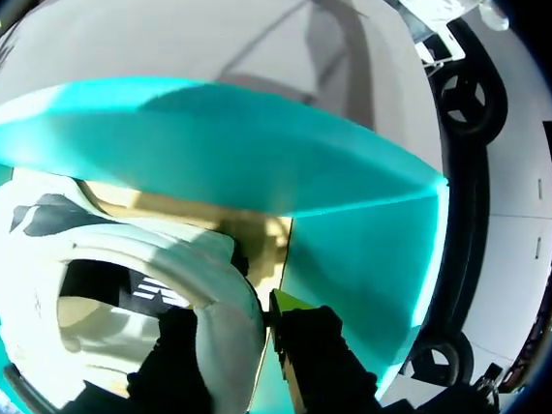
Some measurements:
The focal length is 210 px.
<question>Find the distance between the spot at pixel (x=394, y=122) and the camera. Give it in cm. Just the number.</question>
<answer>23</answer>
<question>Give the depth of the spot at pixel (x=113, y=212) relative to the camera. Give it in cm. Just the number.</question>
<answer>14</answer>
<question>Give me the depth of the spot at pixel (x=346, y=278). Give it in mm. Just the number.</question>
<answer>96</answer>
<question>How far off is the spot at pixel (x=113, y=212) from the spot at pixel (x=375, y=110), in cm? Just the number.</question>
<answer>31</answer>
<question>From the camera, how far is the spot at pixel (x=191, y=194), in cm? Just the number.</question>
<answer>13</answer>
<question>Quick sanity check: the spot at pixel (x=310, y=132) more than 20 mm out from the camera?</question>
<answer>Yes.</answer>
